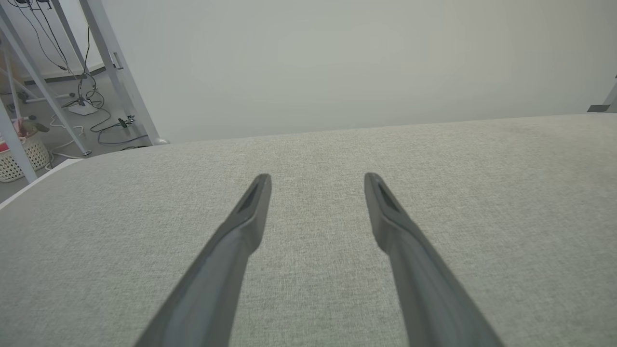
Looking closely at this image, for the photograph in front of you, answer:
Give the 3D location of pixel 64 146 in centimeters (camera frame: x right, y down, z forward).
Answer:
(-121.8, -8.8, 111.4)

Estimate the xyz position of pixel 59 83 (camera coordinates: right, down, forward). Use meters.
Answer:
(-2.268, -0.734, 2.007)

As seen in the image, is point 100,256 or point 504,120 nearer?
point 100,256

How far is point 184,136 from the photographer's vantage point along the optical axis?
608 millimetres

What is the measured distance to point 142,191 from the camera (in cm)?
25.0

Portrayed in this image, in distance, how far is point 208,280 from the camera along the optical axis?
0.201 feet

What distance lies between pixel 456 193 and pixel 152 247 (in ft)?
0.89

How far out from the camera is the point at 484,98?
557 millimetres

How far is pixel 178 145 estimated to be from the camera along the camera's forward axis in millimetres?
358

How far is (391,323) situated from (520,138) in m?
0.32

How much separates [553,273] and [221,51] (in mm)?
577

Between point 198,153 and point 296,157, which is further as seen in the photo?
point 198,153

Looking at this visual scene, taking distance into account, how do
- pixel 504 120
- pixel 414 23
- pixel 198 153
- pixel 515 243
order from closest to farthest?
pixel 515 243 → pixel 198 153 → pixel 504 120 → pixel 414 23

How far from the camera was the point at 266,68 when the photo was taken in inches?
20.05

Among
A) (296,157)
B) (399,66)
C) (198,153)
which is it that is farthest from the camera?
(399,66)

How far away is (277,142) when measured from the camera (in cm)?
33.1

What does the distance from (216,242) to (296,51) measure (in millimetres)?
495

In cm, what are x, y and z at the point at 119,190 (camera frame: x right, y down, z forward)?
(-21.1, 2.8, 25.5)

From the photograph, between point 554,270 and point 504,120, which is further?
point 504,120

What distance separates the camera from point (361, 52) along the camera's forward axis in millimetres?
494

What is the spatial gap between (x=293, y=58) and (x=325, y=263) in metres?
0.45

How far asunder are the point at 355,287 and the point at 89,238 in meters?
0.23

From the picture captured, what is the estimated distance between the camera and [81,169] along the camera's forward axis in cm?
31.3
